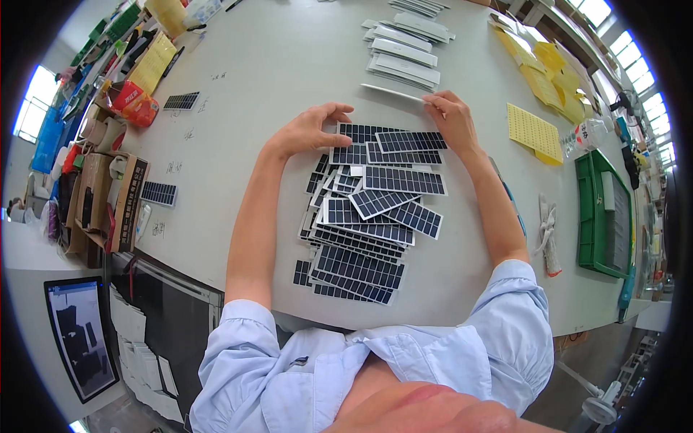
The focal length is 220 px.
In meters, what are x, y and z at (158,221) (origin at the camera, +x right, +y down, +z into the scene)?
(-0.393, -0.001, 0.355)

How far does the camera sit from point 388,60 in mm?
360

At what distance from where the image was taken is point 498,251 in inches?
12.17

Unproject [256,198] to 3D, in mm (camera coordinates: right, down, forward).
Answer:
(-119, -33, 290)

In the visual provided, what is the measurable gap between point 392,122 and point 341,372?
386mm

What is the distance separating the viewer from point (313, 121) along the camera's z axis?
0.995ft

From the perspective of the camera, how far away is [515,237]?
11.25 inches

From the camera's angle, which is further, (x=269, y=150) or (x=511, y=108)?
(x=511, y=108)

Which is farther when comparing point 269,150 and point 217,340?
point 269,150

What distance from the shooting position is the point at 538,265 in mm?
337

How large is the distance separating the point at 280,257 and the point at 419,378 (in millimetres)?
274

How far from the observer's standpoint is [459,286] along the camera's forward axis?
34.1cm

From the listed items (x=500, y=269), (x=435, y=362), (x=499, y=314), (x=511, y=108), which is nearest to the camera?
(x=435, y=362)

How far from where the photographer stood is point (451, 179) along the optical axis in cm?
34.9

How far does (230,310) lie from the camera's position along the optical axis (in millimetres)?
235

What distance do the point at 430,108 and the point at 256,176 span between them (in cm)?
31.0

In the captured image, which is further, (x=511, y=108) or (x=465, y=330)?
(x=511, y=108)

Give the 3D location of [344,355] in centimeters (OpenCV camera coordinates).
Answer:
(0.2, 14.3, 20.9)

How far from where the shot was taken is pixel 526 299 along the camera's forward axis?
18.1 cm

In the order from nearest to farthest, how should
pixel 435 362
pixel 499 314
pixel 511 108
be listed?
pixel 435 362
pixel 499 314
pixel 511 108

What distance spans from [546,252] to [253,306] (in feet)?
1.870

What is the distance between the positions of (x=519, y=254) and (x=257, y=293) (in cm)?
41.6

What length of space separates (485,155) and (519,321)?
0.264 m
